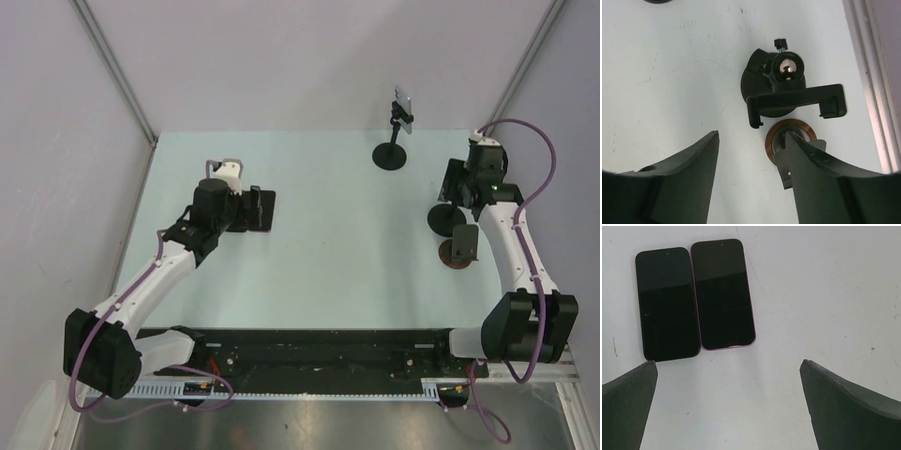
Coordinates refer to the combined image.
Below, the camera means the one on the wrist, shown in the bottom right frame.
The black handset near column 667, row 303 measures 7.2 centimeters across.
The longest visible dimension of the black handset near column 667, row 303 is 15.2 centimeters.
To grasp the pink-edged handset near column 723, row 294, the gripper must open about 7.2 centimeters.
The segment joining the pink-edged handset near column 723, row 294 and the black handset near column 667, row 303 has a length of 7.6 centimeters.
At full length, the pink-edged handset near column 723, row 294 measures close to 15.3 centimeters.
